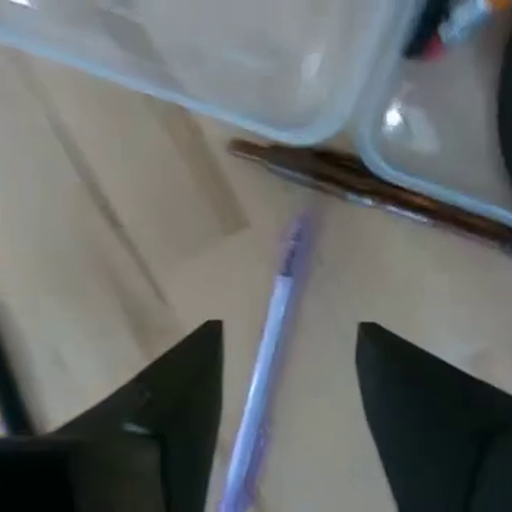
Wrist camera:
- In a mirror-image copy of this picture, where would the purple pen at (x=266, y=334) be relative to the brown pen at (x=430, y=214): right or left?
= right
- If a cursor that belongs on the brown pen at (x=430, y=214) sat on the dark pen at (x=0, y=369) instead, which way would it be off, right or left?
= left
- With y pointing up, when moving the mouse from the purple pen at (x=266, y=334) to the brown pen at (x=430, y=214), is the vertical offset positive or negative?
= positive
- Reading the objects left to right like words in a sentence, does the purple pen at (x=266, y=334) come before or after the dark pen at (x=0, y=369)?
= after
